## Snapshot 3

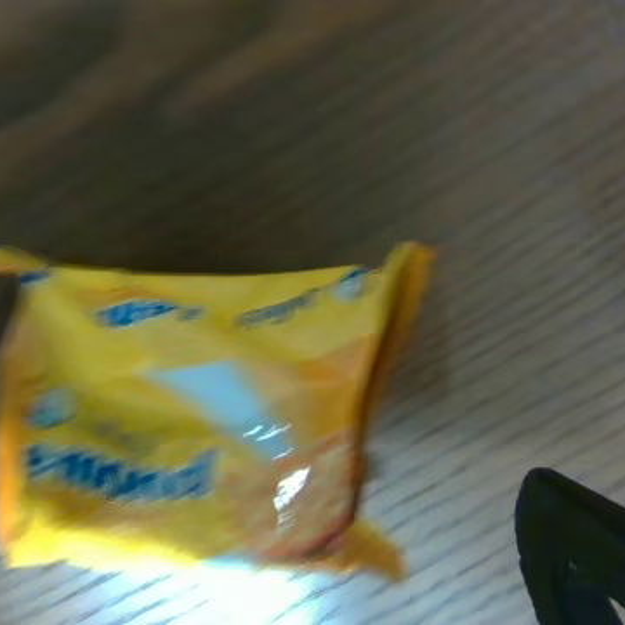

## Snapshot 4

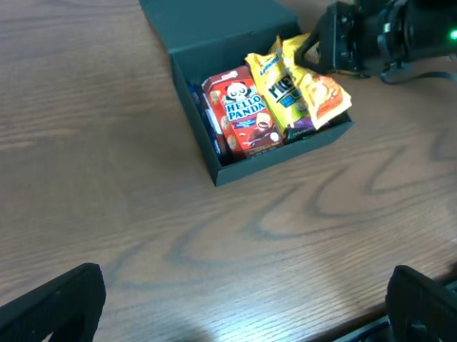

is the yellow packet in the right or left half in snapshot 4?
right

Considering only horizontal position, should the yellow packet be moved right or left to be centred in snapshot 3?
right

